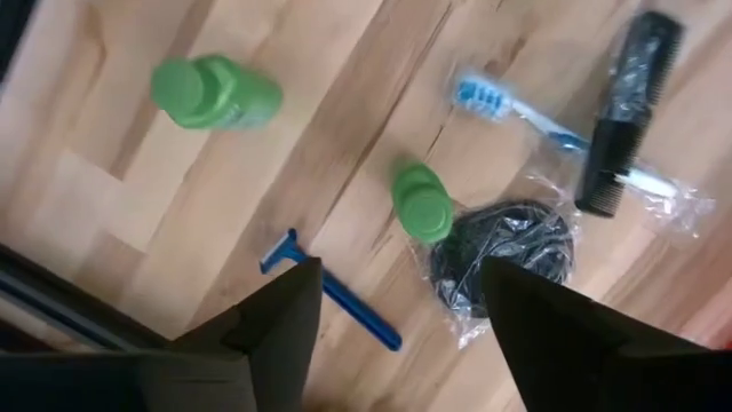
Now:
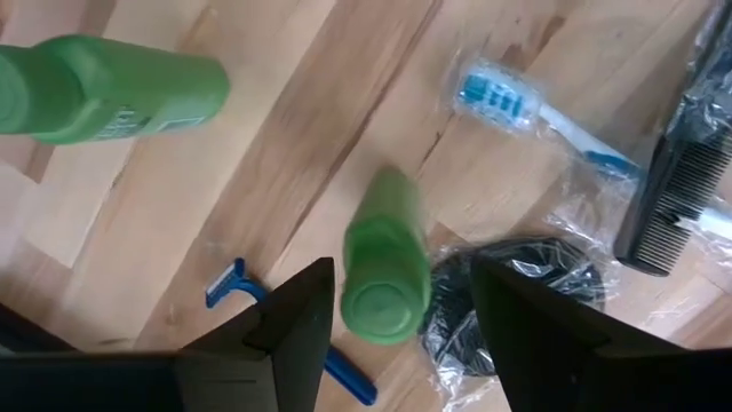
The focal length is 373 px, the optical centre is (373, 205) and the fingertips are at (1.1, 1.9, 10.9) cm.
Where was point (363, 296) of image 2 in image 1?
[415, 206]
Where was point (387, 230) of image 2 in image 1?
[423, 177]
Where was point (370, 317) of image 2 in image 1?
[421, 221]
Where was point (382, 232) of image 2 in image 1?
[420, 180]
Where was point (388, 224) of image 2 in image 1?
[424, 173]
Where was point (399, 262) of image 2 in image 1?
[438, 188]
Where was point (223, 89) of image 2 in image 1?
[278, 98]
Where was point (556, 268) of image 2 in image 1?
[535, 221]
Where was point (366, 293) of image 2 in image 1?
[417, 203]
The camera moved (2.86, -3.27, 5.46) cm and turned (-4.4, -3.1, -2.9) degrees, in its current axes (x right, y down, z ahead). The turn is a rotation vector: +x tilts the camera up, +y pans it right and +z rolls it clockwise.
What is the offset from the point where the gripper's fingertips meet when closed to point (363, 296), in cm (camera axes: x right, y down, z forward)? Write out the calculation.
Same point in image 1: (415, 206)
Lens distortion: small
Corrected for the turn = (415, 206) rotated by (4.4, 3.1, 2.9) degrees = (436, 180)
Parallax in y = 180 - 296 = -116 px
Pixels from centre = 180 - 205 = -25 px
Depth = (focal length * move down - pixels from centre * move ahead) / parallax = (373 * (-3.27) - (-25) * 5.46) / (-116) = (-1219.71 - (-136.5)) / (-116) = -1083.21 / (-116) = 9.3 cm
Right of the camera = (x - centre x) * depth / focal length = (363 - 373) * 9.3 / 373 = -0.2 cm
Down from the camera = (y - centre y) * depth / focal length = (296 - 205) * 9.3 / 373 = 2.3 cm
Offset = (right, down, depth) - fingertips = (-0.2, 2.3, 9.3) - (1.1, 1.9, 10.9) = (-1.3, 0.4, -1.6) cm
Between the fingers? yes
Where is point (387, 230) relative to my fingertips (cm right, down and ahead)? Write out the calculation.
Same point in image 1: (423, 177)
Lens distortion: small
Corrected for the turn = (423, 177) rotated by (4.4, 3.1, 2.9) degrees = (446, 151)
Parallax in y = 151 - 230 = -79 px
Pixels from centre = 151 - 205 = -54 px
Depth = (focal length * move down - pixels from centre * move ahead) / parallax = (373 * (-3.27) - (-54) * 5.46) / (-79) = (-1219.71 - (-294.84)) / (-79) = -924.87 / (-79) = 11.7 cm
Right of the camera = (x - centre x) * depth / focal length = (387 - 373) * 11.7 / 373 = 0.4 cm
Down from the camera = (y - centre y) * depth / focal length = (230 - 205) * 11.7 / 373 = 0.8 cm
Offset = (right, down, depth) - fingertips = (0.4, 0.8, 11.7) - (1.1, 1.9, 10.9) = (-0.7, -1.1, 0.8) cm
Between the fingers? maybe
